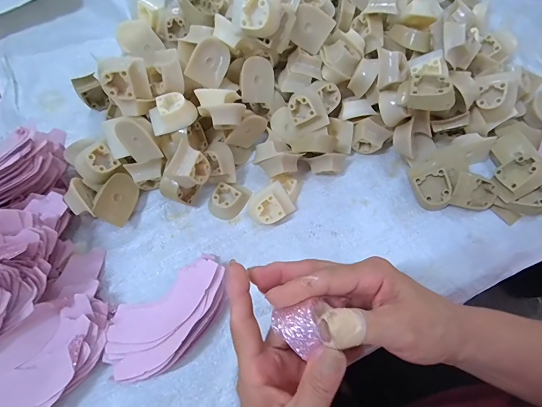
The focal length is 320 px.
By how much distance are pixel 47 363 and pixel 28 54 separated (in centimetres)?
43.6

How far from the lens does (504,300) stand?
99.8 centimetres

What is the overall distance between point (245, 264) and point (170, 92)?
203mm

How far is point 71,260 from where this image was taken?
34.9 centimetres

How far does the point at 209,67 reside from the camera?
0.349 meters

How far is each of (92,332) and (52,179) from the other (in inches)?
7.00

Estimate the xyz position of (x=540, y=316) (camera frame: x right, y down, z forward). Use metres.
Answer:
(0.817, 0.344, 0.971)

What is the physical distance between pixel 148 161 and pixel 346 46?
10.48 inches

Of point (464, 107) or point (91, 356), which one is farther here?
point (464, 107)

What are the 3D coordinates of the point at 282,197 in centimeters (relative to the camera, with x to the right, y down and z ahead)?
(1.3, -0.6, 36.8)

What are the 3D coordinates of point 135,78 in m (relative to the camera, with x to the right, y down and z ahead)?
(-0.138, -0.127, 0.325)

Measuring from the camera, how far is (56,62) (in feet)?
1.502

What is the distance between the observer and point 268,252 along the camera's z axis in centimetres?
36.5

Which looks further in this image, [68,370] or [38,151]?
[38,151]

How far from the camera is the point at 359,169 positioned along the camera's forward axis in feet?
1.327

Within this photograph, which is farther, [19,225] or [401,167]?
[401,167]

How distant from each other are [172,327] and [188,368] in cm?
5.0

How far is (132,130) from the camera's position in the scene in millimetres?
330

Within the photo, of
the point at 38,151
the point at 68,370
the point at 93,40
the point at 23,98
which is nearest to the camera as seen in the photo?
the point at 68,370

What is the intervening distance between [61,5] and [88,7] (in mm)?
41

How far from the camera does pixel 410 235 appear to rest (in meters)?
0.367

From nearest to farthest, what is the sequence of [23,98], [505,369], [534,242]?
[505,369], [534,242], [23,98]
